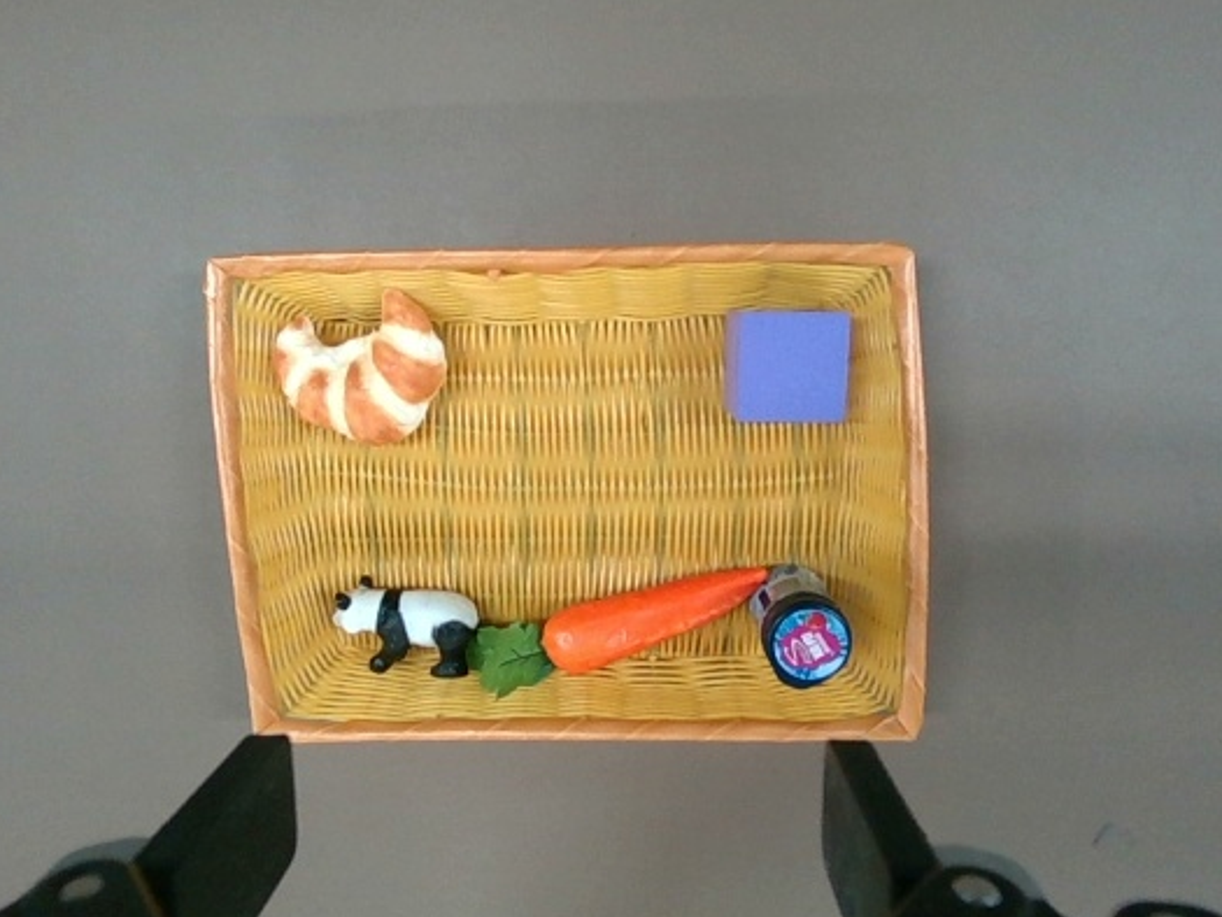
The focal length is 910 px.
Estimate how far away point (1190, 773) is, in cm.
58.4
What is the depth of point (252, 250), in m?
0.562
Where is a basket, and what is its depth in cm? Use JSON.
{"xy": [578, 466], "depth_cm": 56.6}
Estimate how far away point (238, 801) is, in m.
0.128
